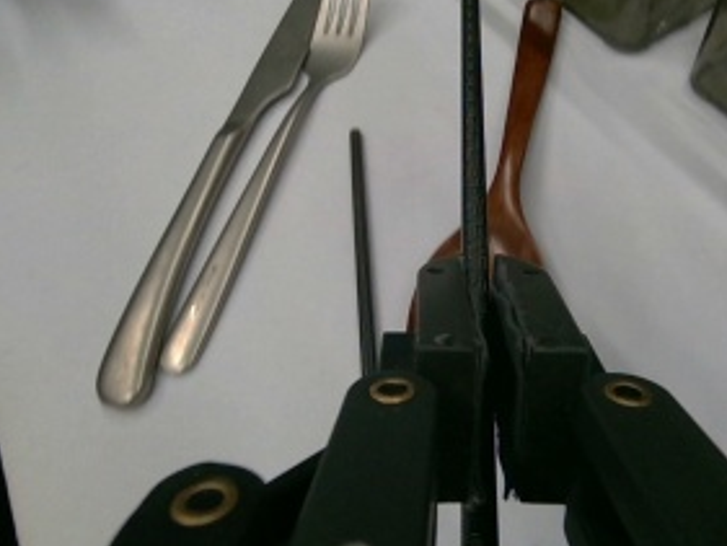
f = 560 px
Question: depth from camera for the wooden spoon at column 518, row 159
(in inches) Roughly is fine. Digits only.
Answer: 8

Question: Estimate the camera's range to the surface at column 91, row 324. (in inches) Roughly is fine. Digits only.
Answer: 8

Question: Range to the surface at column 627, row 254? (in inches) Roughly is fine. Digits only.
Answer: 7

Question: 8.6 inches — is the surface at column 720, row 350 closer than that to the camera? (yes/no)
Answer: Yes.

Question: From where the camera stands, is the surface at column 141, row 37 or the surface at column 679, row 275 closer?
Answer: surface at column 679, row 275

